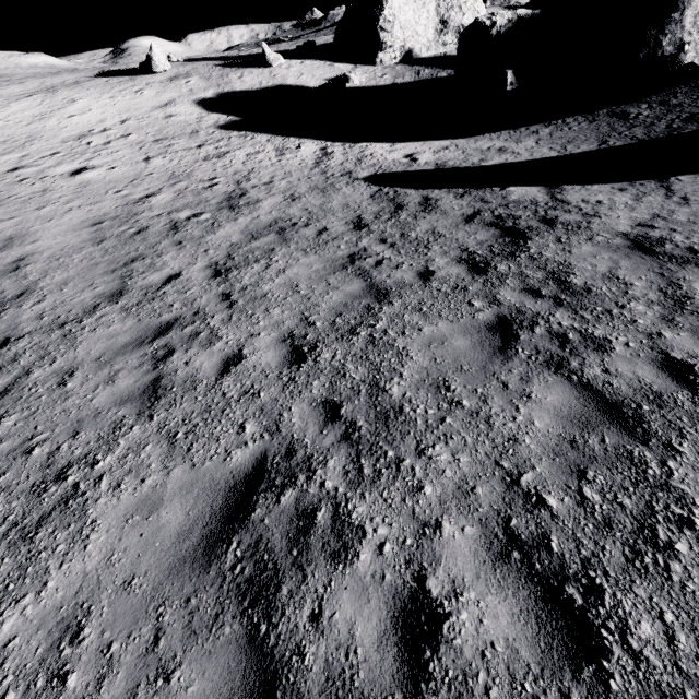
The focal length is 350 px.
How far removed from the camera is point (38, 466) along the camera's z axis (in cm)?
416

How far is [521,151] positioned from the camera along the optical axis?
50.7 ft

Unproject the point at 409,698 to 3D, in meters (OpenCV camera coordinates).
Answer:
(0.38, 2.22, 2.22)

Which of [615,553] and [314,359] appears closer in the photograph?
[615,553]

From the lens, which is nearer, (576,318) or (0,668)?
(0,668)

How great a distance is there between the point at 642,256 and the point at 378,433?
635cm

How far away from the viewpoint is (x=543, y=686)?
2.18 meters

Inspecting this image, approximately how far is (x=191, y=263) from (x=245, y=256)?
134 cm

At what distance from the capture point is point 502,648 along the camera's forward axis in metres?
2.35

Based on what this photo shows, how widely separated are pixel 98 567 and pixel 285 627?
1.86 metres

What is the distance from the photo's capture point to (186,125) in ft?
71.6

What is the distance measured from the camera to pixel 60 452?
4301 millimetres

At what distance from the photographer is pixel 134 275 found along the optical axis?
852cm

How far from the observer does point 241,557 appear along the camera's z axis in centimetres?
307

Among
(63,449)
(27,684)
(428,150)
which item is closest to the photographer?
(27,684)

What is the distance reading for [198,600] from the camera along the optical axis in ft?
9.33

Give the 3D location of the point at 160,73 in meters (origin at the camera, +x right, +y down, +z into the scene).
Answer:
(-15.51, -22.57, 28.61)

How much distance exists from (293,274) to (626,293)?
6.10 m

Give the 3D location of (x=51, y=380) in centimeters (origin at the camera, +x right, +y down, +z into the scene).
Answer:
(-470, 49, 552)

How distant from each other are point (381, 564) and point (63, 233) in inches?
533

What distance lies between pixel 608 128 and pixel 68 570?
22.2 m

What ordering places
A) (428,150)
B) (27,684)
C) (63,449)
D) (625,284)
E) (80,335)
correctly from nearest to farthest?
(27,684), (63,449), (625,284), (80,335), (428,150)

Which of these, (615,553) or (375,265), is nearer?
(615,553)
